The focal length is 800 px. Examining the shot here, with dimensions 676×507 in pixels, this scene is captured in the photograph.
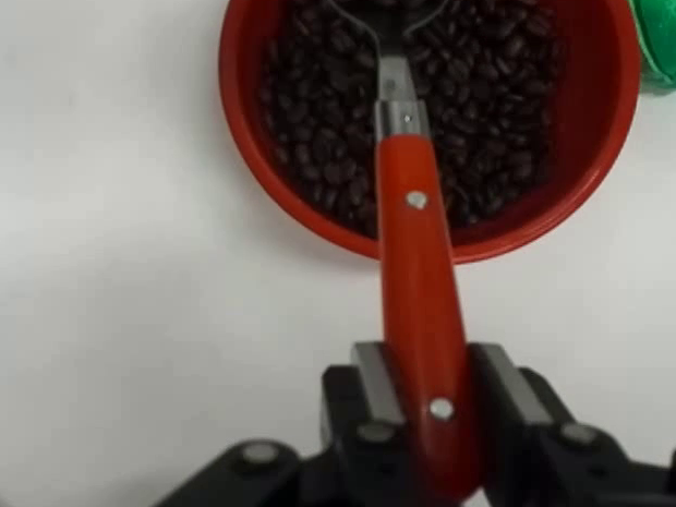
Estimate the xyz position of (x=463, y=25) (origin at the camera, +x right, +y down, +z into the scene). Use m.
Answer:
(0.053, -0.096, 0.352)

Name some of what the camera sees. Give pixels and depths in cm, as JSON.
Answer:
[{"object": "spoon", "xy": [415, 225], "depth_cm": 17.4}]

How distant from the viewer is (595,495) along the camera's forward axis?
0.355 ft

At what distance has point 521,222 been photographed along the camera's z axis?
12.10 inches

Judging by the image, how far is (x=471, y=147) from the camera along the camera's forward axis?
1.140 ft

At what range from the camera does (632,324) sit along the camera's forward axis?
0.366 m

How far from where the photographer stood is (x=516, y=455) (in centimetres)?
13.6

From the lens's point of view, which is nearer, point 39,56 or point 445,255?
point 445,255

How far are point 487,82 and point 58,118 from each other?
0.648 ft

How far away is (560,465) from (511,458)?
16 millimetres

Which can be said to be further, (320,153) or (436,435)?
(320,153)

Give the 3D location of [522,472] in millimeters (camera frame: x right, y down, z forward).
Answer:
(30, 36, 133)

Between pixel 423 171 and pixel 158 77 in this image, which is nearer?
pixel 423 171

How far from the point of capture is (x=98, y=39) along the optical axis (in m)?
0.385

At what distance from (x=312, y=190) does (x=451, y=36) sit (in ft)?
0.294

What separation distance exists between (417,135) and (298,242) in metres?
0.180

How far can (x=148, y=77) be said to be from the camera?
0.382 meters

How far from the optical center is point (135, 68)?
1.256 feet
